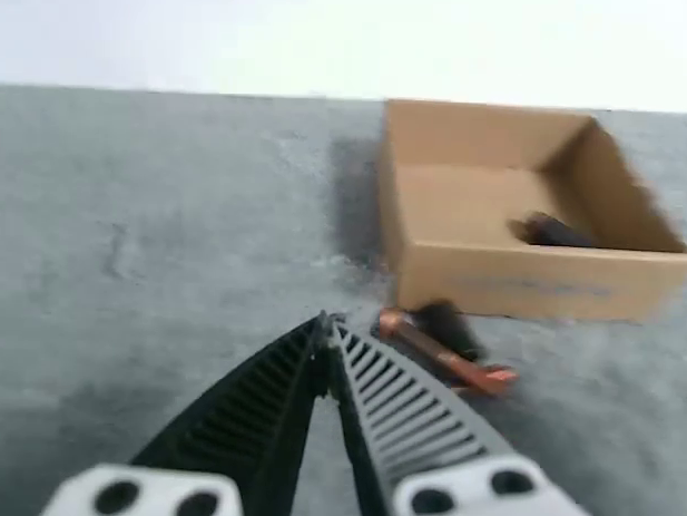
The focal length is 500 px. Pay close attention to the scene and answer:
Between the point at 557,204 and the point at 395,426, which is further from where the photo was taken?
the point at 557,204

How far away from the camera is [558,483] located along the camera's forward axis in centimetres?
21.7

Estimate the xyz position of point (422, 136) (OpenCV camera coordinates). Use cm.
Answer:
(5.7, -8.8, 36.3)

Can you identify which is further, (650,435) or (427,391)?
(650,435)

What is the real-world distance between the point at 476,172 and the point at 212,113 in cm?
22.5

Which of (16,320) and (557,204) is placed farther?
(557,204)

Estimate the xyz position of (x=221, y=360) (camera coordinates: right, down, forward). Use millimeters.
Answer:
(-60, 50, 247)

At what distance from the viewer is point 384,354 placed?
11.3 cm

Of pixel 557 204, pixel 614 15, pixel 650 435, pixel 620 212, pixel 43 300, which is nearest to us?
pixel 650 435

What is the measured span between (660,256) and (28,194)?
1.230 ft

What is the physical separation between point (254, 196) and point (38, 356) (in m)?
0.162

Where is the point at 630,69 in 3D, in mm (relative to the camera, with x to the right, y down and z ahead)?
(262, -171, 457)

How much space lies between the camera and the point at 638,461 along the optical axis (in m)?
0.226

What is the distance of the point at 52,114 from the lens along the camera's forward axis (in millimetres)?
407

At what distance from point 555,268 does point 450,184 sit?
0.135 metres

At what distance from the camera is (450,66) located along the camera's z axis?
44.3 cm

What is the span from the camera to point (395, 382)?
0.104 meters

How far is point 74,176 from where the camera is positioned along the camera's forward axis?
1.143 feet

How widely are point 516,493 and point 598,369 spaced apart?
8.46 inches

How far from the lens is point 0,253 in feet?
0.950

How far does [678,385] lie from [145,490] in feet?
0.899

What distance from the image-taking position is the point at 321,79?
1.454 ft

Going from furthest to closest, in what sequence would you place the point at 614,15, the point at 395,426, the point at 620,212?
the point at 614,15, the point at 620,212, the point at 395,426
